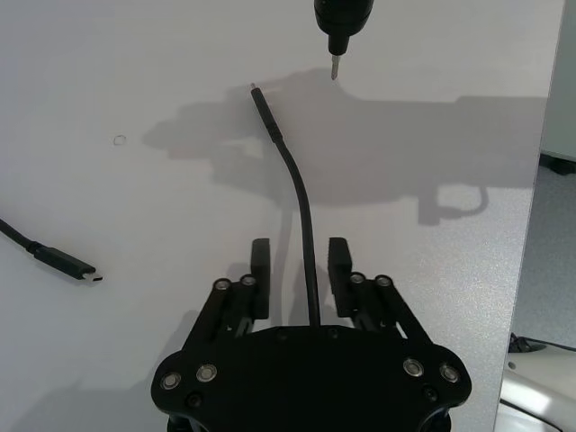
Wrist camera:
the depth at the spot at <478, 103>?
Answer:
Roughly 22.7 centimeters from the viewpoint.
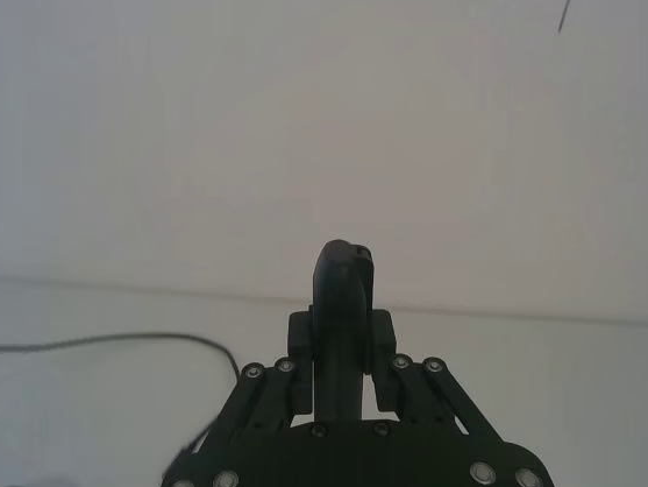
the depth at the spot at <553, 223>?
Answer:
Roughly 52.6 centimeters from the viewpoint.
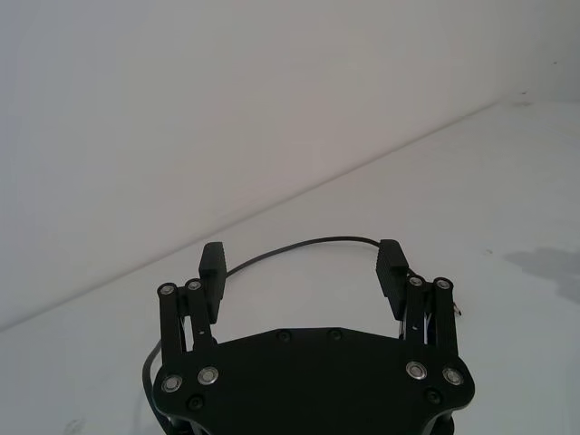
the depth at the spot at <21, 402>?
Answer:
Roughly 31.8 centimeters from the viewpoint.
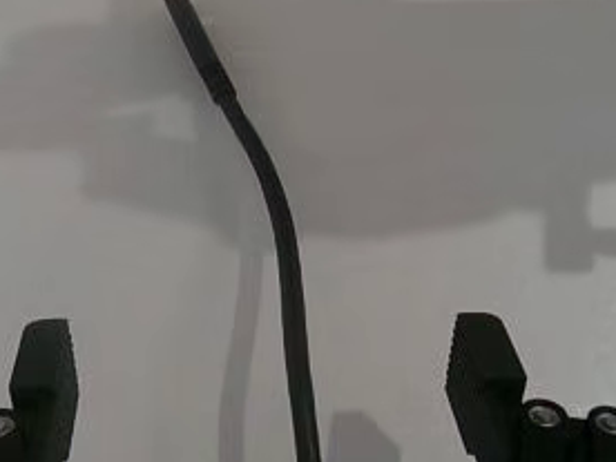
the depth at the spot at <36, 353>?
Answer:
Roughly 16.3 centimeters from the viewpoint.
